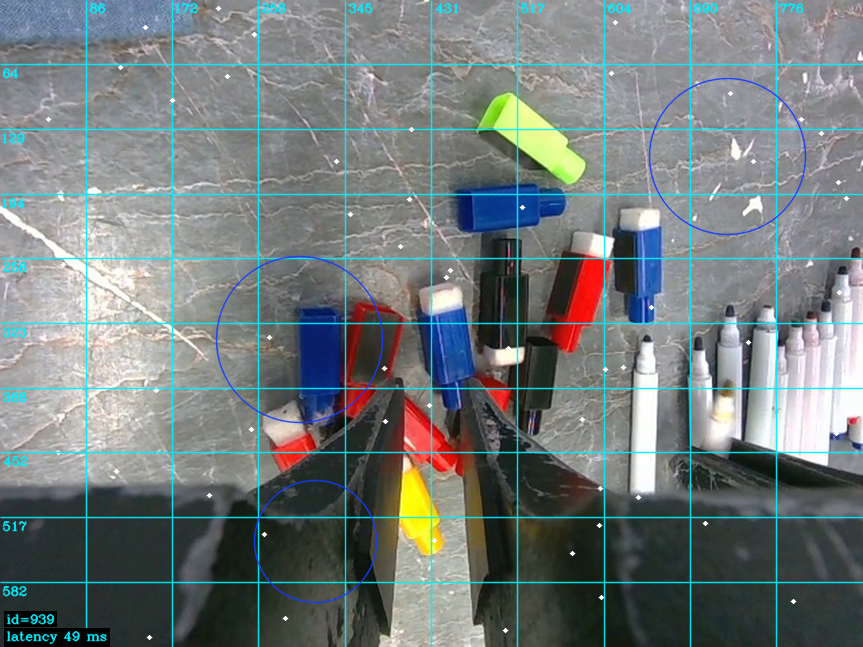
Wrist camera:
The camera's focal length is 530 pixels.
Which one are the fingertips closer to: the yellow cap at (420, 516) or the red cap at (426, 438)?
the red cap
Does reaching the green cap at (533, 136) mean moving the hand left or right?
right
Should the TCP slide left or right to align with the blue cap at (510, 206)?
right
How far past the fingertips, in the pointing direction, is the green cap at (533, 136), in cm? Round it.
roughly 6 cm
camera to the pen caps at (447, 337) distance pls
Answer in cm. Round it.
roughly 16 cm
